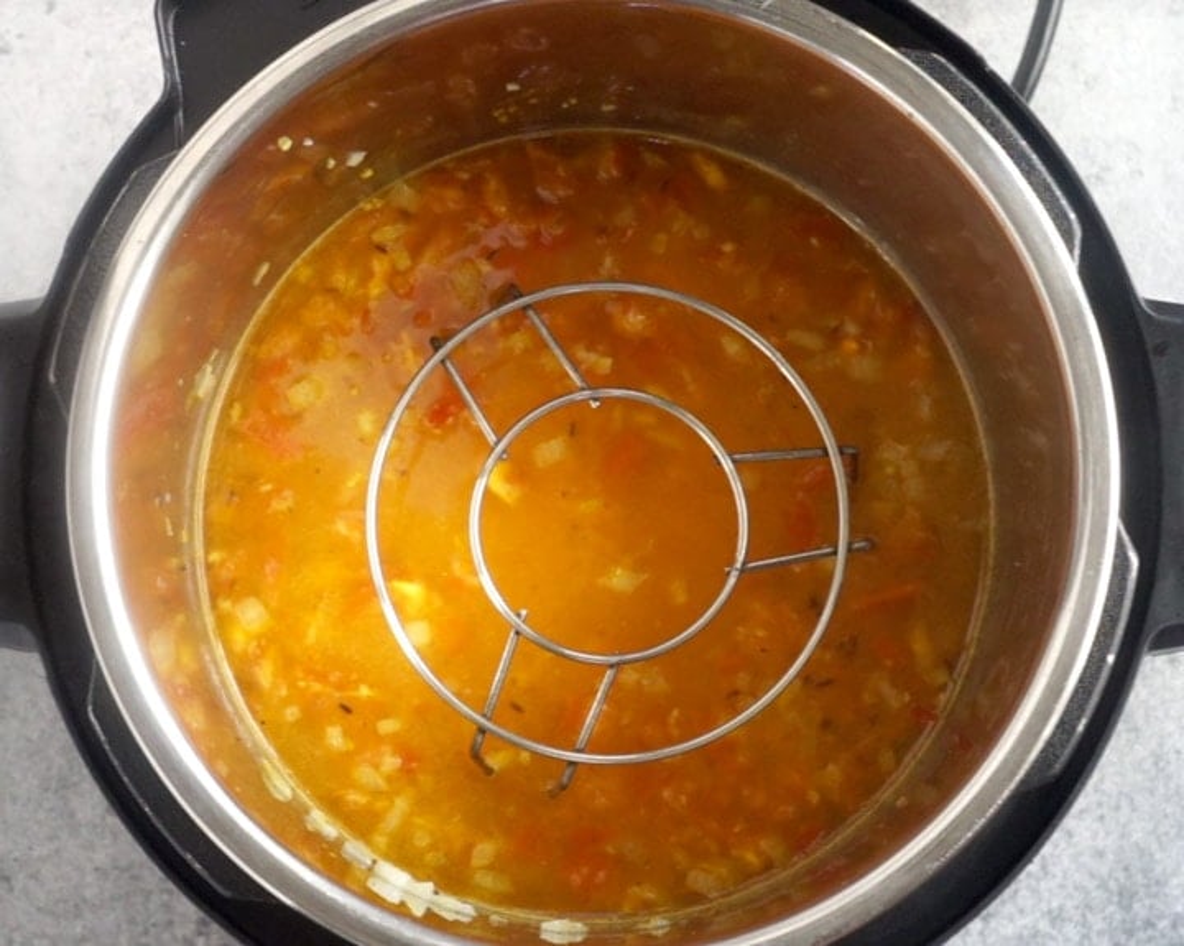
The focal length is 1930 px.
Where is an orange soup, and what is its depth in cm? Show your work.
Position in the image: (591, 528)
Edge pixels: (354, 884), (808, 199)
Span in pixels = √((808 - 354)² + (884 - 199)²) = 822 px
Actual span ≈ 22.7 cm
Distance = focal length × actual span / span in pixels = 1930 × 22.7 / 822 = 53.3 cm
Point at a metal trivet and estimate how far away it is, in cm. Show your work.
Position in the image: (518, 617)
Edge pixels: (489, 770), (691, 296)
Span in pixels = √((691 - 489)² + (770 - 296)²) = 515 px
Actual span ≈ 13.8 cm
Distance = focal length × actual span / span in pixels = 1930 × 13.8 / 515 = 51.7 cm
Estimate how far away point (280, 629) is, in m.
0.532
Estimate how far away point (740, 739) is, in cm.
53.0
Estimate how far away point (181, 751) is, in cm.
46.5
